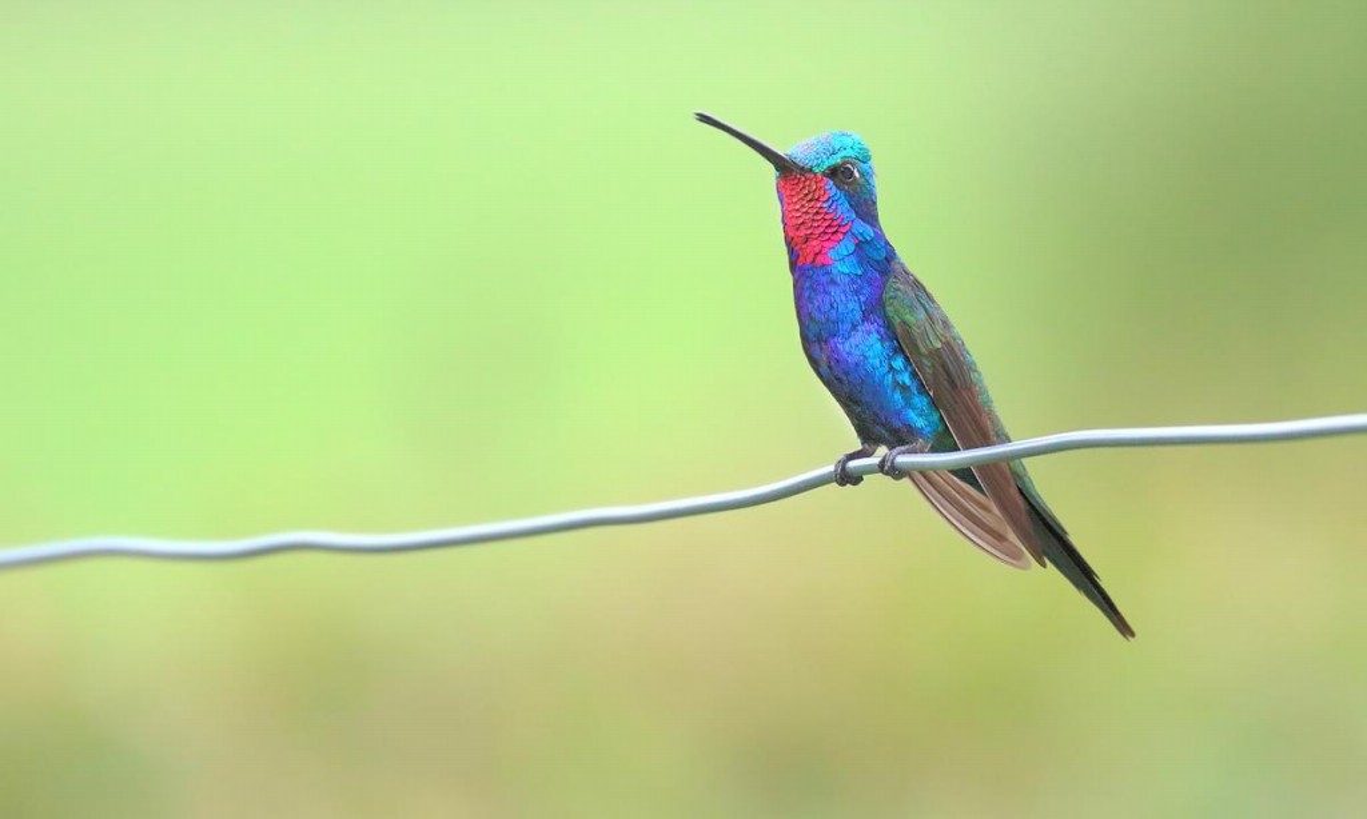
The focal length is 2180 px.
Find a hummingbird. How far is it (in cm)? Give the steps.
Position in the image: (904, 358)
Edges: (698, 112), (1126, 636)
Size in pixels = √((1126 - 698)² + (636 - 112)²) = 677 px
Actual size ≈ 11.5 cm
Distance from the camera = focal length × actual size / size in pixels = 2180 × 11.5 / 677 = 37.0 cm
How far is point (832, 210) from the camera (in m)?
0.36
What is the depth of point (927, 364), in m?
0.37
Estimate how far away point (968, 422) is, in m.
0.36
